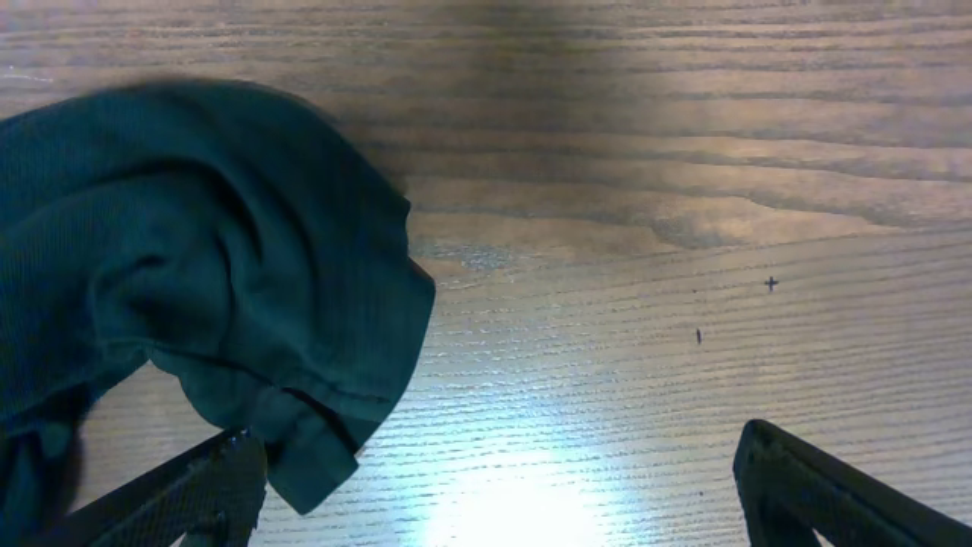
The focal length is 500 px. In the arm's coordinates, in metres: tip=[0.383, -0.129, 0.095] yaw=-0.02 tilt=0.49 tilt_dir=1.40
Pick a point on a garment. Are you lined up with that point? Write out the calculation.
Garment: pixel (204, 242)
Where the gripper would land: (466, 364)
Offset right in the image ≈ -0.091 m
Offset up in the image ≈ 0.045 m
Image right, in the arm's axes = (cos(yaw), sin(yaw)) = (cos(-0.02), sin(-0.02)) = (1.000, -0.020)
Image up, in the arm's axes = (-sin(yaw), cos(yaw)) = (0.020, 1.000)
Move = offset right × image right + offset up × image up = -0.091 × (1.000, -0.020) + 0.045 × (0.020, 1.000) = (-0.090, 0.047) m
Target = tip + move = (0.383, -0.129) + (-0.090, 0.047) = (0.293, -0.082) m
Distance to move = √((-0.090)² + 0.047²) = 0.102 m
Lined up (within 0.02 m)? 0.102 ≥ 0.02, so no
